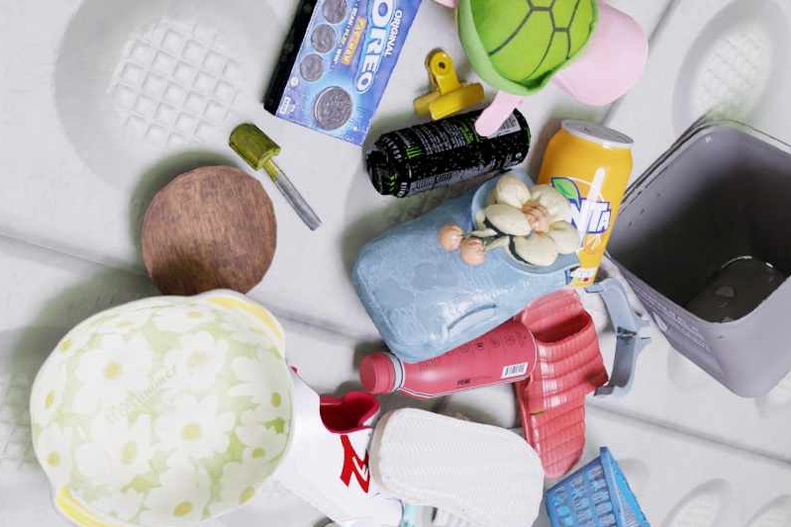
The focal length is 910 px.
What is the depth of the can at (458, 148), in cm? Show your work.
Edges: (367, 172), (529, 128)
Real span across the view ≈ 13.7 cm
Span in pixels = √((529 − 367)² + (172 − 128)²) = 168 px
Depth = focal length × real span ÷ span in pixels = 910 × 13.7 ÷ 168 = 74.2 cm
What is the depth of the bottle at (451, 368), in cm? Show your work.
Edges: (363, 387), (536, 345)
Real span across the view ≈ 16.9 cm
Span in pixels = √((536 − 363)² + (387 − 345)²) = 178 px
Depth = focal length × real span ÷ span in pixels = 910 × 16.9 ÷ 178 = 86.4 cm
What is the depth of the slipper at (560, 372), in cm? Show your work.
Edges: (543, 295), (573, 467)
Real span across the view ≈ 18.6 cm
Span in pixels = √((573 − 543)² + (467 − 295)²) = 175 px
Depth = focal length × real span ÷ span in pixels = 910 × 18.6 ÷ 175 = 96.7 cm
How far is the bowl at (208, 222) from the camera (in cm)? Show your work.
Edges: (140, 231), (276, 231)
Real span across the view ≈ 10.2 cm
Span in pixels = 276 − 140 = 136 px
Depth = focal length × real span ÷ span in pixels = 910 × 10.2 ÷ 136 = 68.2 cm
